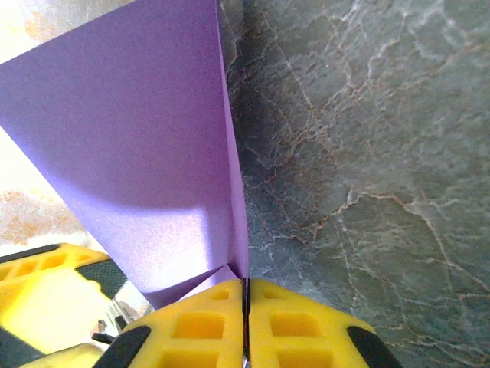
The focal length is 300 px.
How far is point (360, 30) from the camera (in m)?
0.063
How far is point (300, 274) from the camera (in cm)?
9.9
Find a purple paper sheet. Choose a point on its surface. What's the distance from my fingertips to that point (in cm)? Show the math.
Where the fingertips would meet: pixel (249, 294), depth ≈ 9.3 cm
Purple paper sheet: pixel (116, 106), depth ≈ 9.5 cm
Forward = object depth − fingertip depth = 9.5 − 9.3 = 0.2 cm
Right of the fingertips ≈ -4.2 cm
Down from the fingertips ≈ -5.9 cm
Straight-line distance = √(forward² + right² + down²) = √(0.2² + (-4.2)² + (-5.9)²) = 7.2 cm
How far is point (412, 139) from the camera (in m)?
0.060
